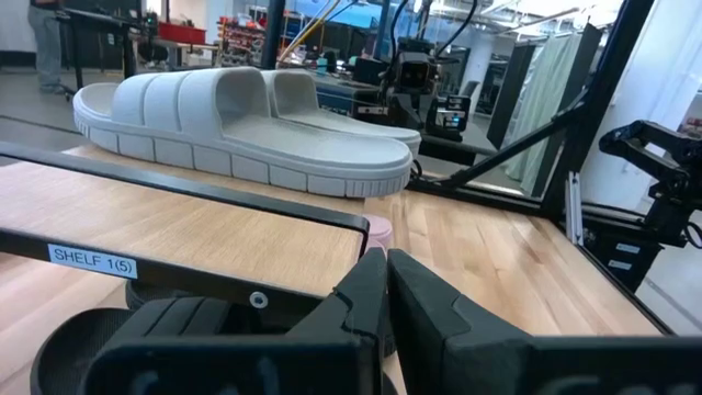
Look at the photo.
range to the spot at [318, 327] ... 2.4 in
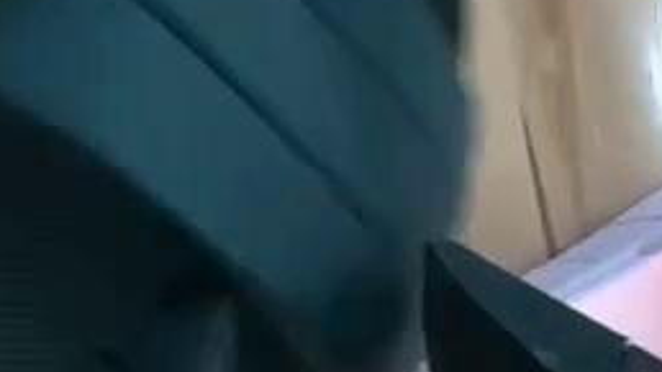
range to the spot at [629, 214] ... 8.9 in
